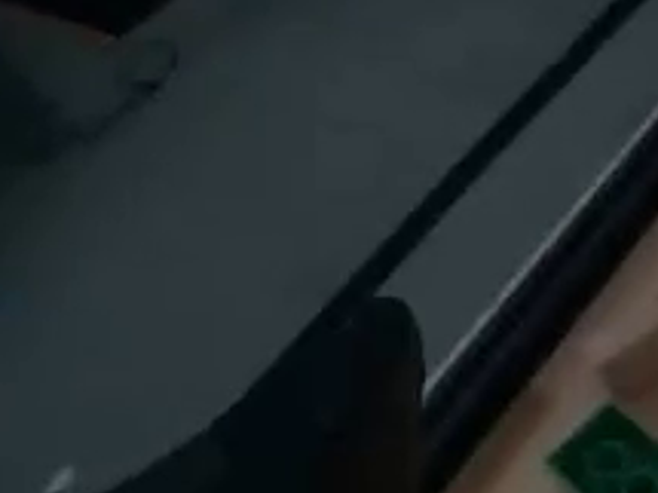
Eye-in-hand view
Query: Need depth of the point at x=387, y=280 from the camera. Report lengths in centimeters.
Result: Roughly 172.1 centimeters
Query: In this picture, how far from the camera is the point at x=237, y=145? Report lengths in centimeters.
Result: Roughly 226.0 centimeters
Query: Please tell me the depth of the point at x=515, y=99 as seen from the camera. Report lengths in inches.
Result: Roughly 74.7 inches
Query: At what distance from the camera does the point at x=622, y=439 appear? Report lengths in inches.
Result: Roughly 12.5 inches
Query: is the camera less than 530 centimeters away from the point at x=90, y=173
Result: Yes
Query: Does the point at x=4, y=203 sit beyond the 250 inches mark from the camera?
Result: No
